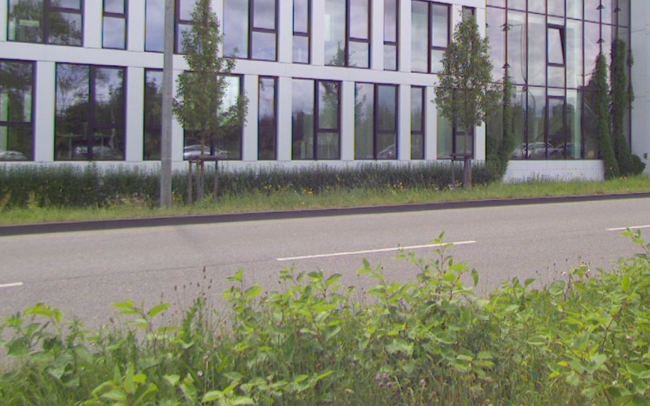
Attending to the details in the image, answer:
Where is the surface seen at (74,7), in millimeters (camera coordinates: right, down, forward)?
(-7984, -6004, 21486)

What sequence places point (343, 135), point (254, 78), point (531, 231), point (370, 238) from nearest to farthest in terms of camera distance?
point (370, 238) < point (531, 231) < point (254, 78) < point (343, 135)

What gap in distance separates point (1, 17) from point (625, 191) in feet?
60.0

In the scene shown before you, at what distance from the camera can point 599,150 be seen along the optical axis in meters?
34.8

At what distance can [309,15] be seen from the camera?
25.1 metres

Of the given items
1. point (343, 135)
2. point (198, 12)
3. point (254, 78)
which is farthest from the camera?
point (343, 135)

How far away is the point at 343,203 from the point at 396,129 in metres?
15.2

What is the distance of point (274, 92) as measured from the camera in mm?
24699

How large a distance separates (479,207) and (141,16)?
47.1 feet

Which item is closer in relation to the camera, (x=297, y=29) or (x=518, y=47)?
(x=297, y=29)

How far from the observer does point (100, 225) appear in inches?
413

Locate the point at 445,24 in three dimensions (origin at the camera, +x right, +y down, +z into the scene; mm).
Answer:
(5209, -7361, 28152)

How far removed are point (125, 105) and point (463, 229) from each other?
15.5 metres

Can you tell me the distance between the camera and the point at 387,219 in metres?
11.0

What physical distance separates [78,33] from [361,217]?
1425cm

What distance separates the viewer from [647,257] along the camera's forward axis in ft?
26.1

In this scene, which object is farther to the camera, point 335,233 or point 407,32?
point 407,32

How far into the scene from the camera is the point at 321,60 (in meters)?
25.5

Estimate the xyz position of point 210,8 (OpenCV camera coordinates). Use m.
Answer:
(-3.25, -5.32, 18.96)

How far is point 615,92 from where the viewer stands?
115 ft

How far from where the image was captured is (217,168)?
22896 mm

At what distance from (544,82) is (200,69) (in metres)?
20.3
